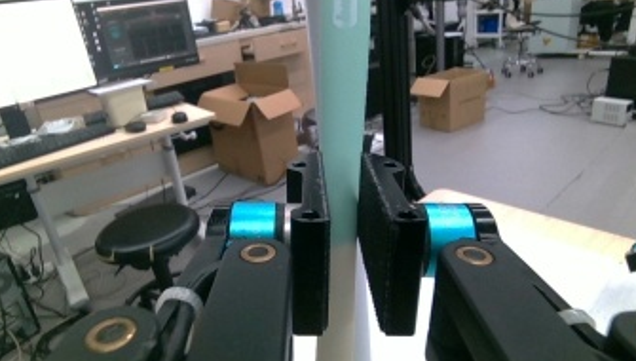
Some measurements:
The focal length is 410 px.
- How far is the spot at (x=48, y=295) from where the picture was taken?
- 1.65 m
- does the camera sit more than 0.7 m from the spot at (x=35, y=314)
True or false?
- true
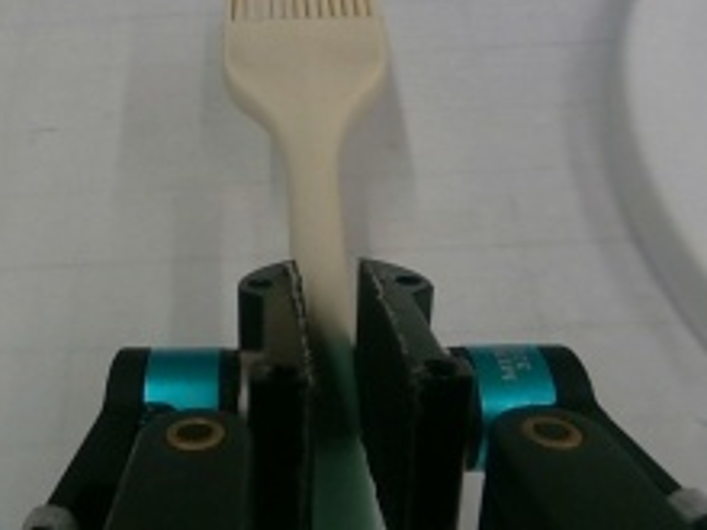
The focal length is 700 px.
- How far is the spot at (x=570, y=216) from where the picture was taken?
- 0.15 m
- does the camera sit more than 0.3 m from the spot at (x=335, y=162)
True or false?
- false
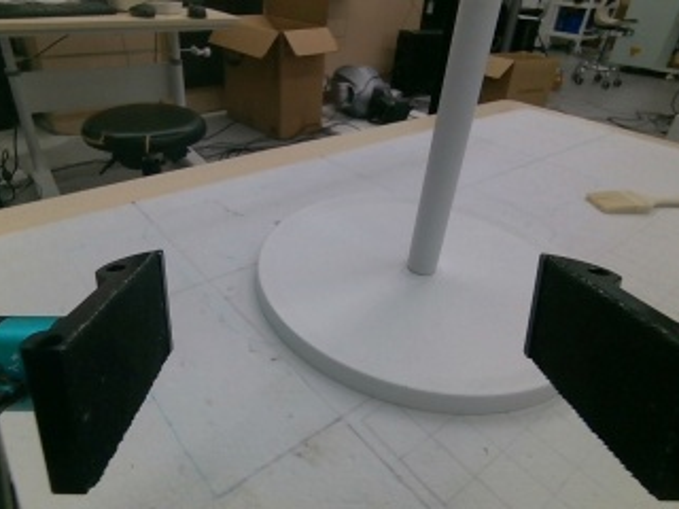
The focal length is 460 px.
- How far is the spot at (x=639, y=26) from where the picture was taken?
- 4.60 m
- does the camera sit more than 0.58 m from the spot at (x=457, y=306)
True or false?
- false
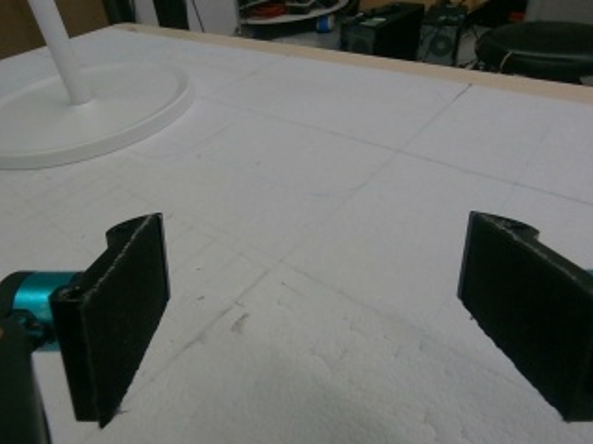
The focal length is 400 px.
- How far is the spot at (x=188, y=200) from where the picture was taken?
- 0.24 m
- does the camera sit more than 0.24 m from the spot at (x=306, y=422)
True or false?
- false
